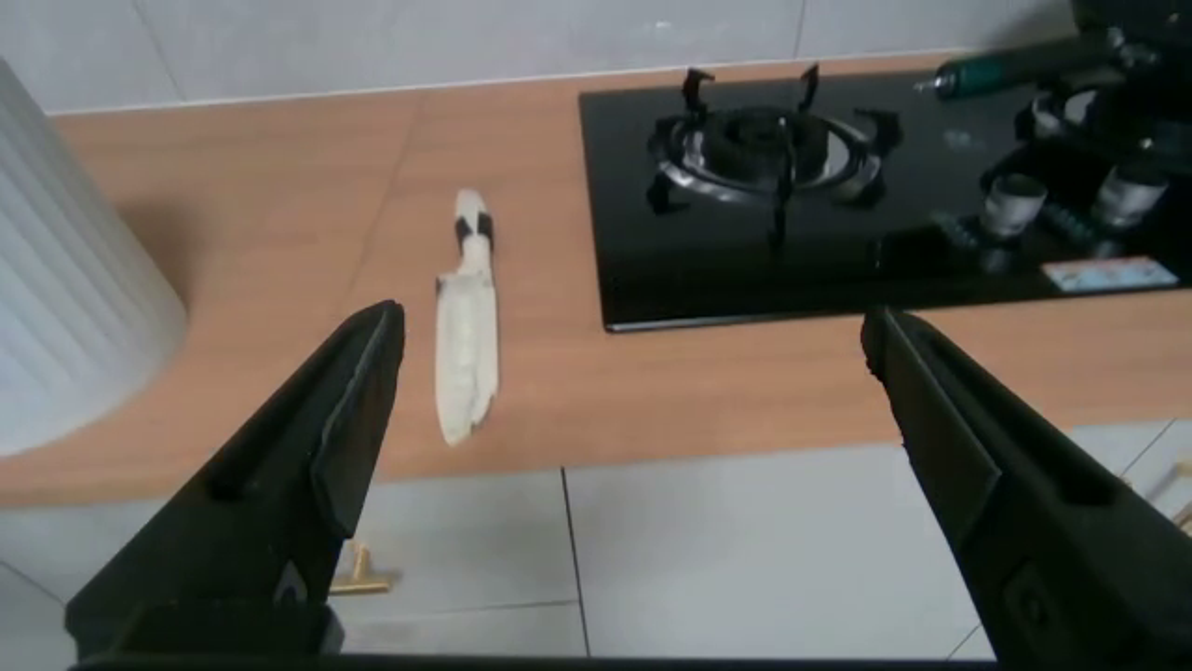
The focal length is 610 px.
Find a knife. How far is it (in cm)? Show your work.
Location: (466, 317)
Edge pixels: (436, 316), (496, 316)
Span in pixels = 496 - 436 = 60 px
True span ~ 4.2 cm
Distance = focal length * true span / span in pixels = 610 * 4.2 / 60 = 42.7 cm
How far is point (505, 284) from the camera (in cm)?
49.3
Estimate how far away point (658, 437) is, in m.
0.393
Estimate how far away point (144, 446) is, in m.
0.389
